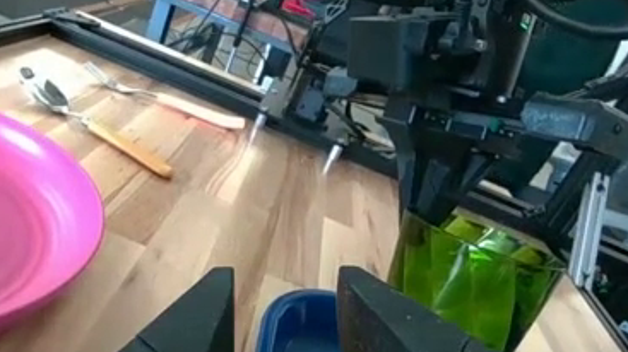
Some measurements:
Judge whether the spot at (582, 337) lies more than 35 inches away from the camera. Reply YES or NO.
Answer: NO
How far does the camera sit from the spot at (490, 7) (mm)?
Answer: Approx. 315 millimeters
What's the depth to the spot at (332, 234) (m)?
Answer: Approx. 0.539 meters
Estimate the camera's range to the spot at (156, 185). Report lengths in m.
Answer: Approx. 0.479 meters
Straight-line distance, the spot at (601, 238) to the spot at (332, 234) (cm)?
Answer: Approx. 43.5 centimeters
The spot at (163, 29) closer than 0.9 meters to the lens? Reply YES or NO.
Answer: NO
